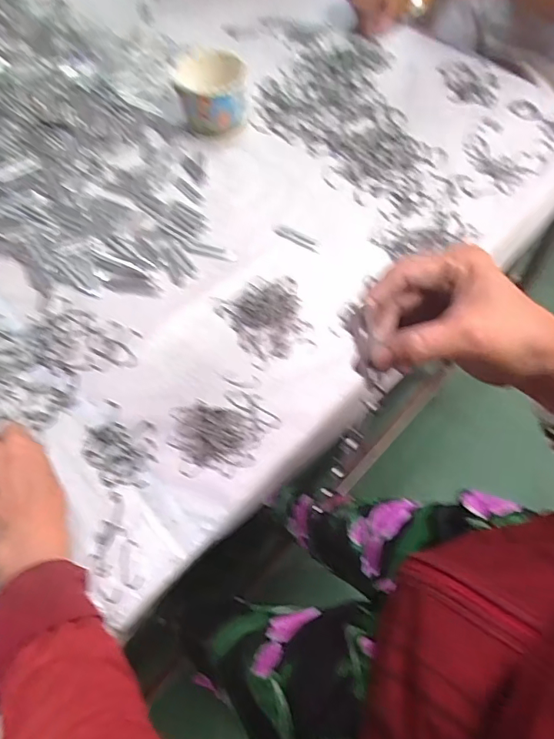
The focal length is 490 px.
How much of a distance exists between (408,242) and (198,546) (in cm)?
40.9

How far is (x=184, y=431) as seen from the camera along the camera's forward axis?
47.1 cm

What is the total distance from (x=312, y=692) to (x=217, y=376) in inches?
12.19

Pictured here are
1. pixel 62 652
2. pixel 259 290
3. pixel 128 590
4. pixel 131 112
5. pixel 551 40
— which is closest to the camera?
pixel 62 652

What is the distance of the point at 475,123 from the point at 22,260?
618 mm

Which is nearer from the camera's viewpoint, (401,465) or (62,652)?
(62,652)

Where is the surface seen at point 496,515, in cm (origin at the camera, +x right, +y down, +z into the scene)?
(21.4, 14.2, 48.1)

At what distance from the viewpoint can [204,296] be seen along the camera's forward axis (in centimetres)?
54.3

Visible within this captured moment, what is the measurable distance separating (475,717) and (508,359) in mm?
227

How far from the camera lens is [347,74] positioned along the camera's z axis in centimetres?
73.0

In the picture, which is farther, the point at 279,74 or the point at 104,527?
the point at 279,74

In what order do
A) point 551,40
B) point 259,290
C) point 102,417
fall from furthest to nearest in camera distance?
1. point 551,40
2. point 259,290
3. point 102,417

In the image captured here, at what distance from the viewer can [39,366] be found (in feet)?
1.671

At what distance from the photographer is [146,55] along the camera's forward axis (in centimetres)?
77.0

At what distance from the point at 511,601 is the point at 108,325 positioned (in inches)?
17.46

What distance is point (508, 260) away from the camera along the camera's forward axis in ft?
2.010

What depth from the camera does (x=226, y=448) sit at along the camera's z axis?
0.462 m

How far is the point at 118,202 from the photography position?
62.0 centimetres

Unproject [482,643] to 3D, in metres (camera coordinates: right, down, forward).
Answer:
(0.138, 0.185, 0.333)

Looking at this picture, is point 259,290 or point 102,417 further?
point 259,290

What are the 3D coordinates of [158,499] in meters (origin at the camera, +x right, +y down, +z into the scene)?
(-0.106, 0.117, 0.442)

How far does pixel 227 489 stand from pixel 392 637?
178 millimetres

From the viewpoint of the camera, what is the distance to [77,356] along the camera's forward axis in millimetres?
515
